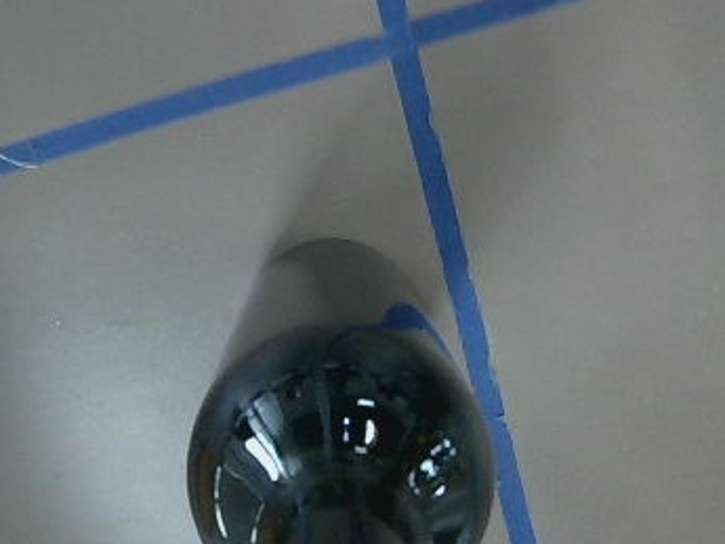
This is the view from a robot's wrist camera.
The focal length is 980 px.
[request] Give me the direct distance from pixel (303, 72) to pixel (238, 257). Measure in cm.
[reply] 7.3 centimetres.
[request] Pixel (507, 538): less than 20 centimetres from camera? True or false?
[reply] False.
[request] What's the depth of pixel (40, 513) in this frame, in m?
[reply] 0.388 metres.
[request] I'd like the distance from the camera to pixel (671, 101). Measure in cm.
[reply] 36.6 centimetres.
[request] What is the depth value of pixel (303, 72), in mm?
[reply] 358 millimetres.
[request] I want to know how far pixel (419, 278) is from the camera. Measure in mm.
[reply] 374 millimetres.
